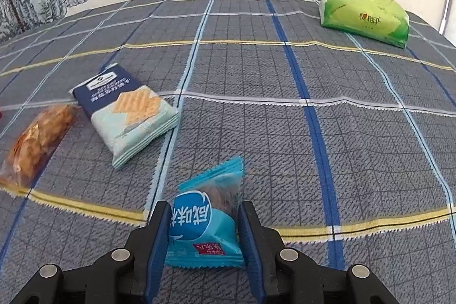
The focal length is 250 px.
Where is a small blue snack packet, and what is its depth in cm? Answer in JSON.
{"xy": [202, 229], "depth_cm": 9.9}
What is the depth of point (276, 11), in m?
0.338
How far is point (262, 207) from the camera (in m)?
0.132
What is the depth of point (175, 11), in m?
0.379
